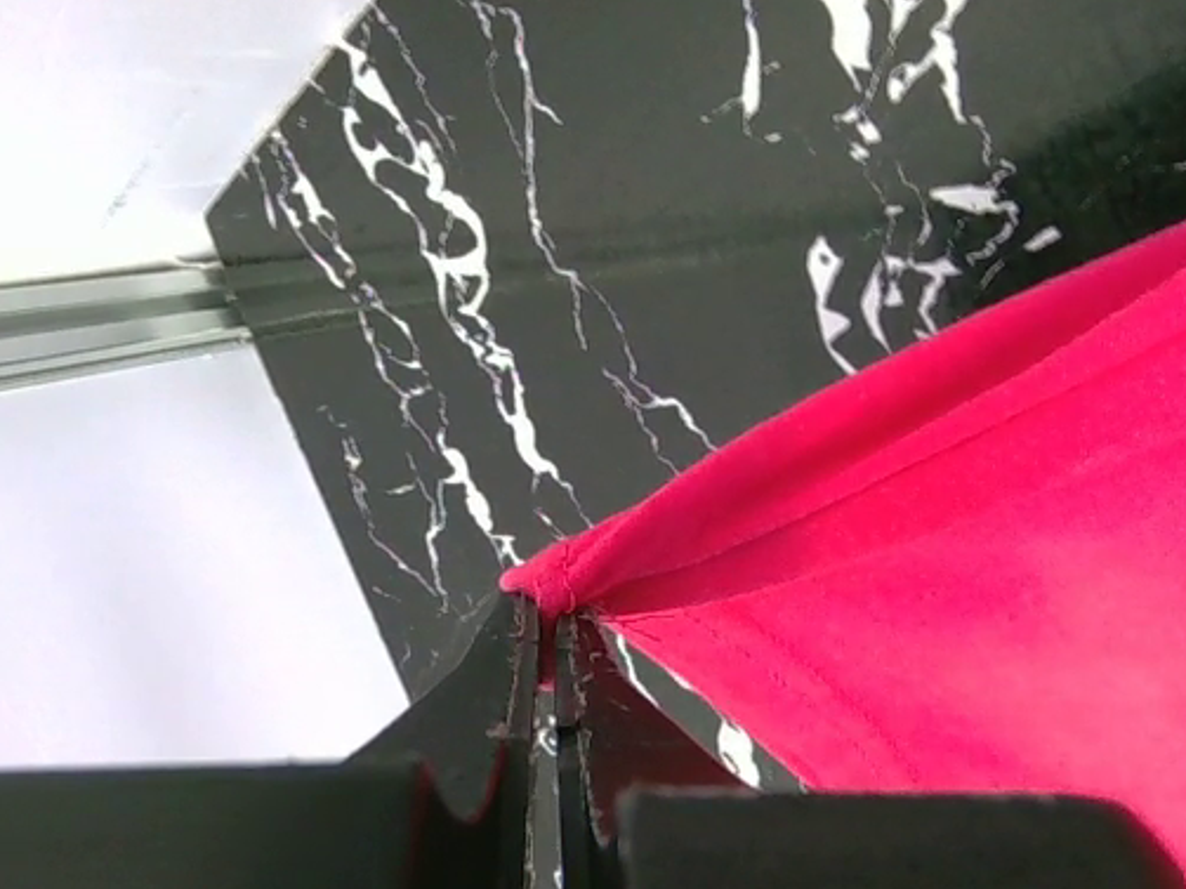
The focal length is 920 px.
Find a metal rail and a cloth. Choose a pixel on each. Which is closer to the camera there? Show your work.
Metal rail: pixel (22, 328), depth ≈ 33.4 cm
Cloth: pixel (986, 541), depth ≈ 17.9 cm
Depths: 17.9 < 33.4
Closer: cloth
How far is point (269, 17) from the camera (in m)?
0.259
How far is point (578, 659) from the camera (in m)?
0.112
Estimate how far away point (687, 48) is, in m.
0.208
